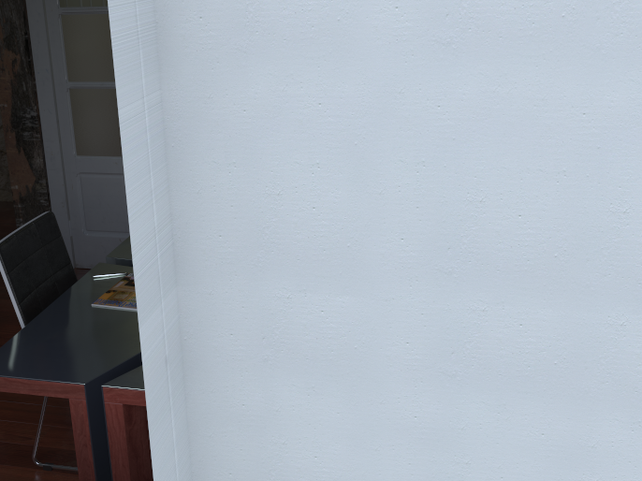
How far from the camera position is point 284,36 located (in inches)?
60.5

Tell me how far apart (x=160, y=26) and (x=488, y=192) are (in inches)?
27.7

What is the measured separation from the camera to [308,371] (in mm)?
1780

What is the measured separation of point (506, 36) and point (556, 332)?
1.91ft

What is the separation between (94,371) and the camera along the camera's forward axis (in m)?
2.63

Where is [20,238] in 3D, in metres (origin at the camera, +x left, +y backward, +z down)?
(1.15, -3.12, -0.01)

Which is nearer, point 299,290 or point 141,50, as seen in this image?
point 141,50

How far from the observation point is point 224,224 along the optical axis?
1696 mm

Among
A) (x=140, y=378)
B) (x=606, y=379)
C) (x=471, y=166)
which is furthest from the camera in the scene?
(x=140, y=378)

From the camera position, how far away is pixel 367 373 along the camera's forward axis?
1.75 meters

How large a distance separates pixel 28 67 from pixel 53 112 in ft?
1.00

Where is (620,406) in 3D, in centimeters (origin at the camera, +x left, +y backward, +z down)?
(-58, -167, 32)

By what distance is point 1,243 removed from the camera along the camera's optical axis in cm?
300

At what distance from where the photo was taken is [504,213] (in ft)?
5.18

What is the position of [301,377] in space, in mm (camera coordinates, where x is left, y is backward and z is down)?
(42, -1788, 291)

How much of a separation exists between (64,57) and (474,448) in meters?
3.77

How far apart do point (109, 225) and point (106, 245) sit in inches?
5.2

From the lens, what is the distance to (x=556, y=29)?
1.45 m

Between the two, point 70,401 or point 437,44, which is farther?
point 70,401

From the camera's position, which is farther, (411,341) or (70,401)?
(70,401)

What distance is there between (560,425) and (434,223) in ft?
1.60

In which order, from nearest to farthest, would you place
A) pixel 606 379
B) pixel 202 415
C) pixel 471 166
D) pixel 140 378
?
1. pixel 471 166
2. pixel 606 379
3. pixel 202 415
4. pixel 140 378

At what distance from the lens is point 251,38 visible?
5.08 feet
